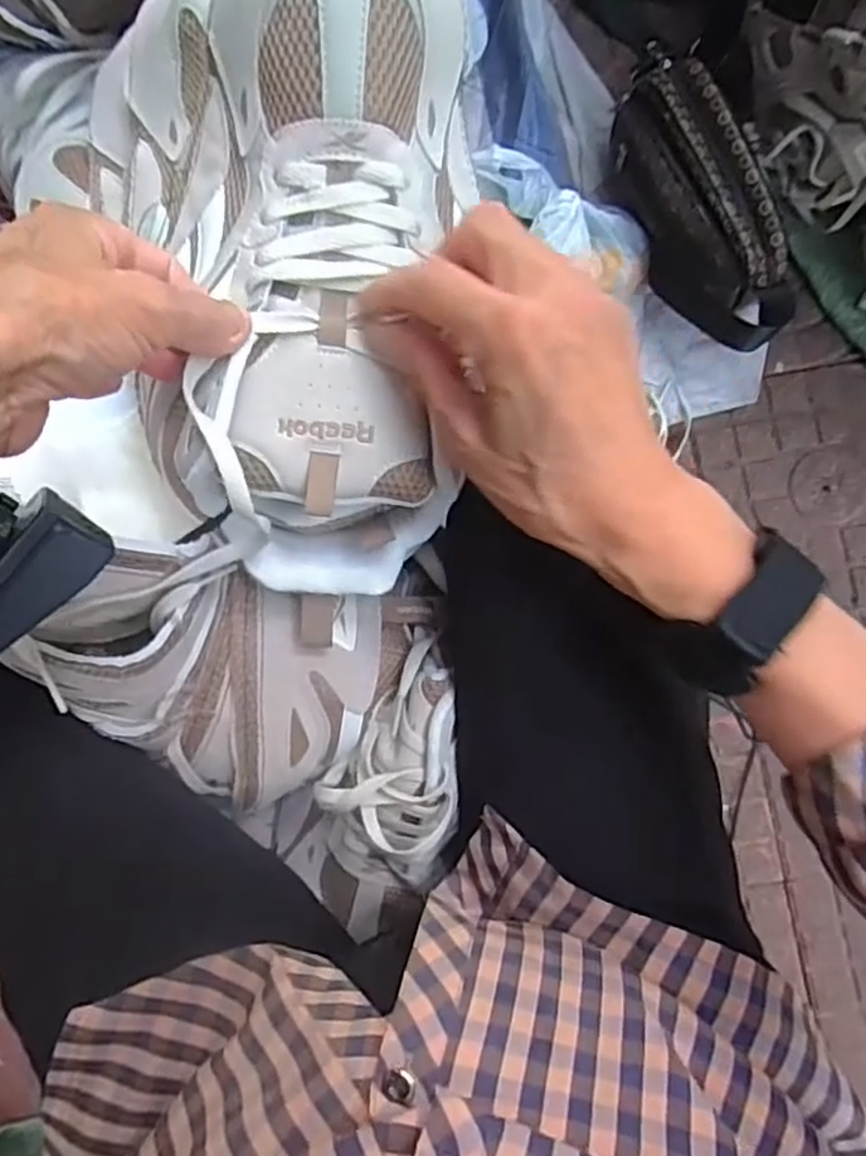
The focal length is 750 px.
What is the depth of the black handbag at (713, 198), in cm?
69.5
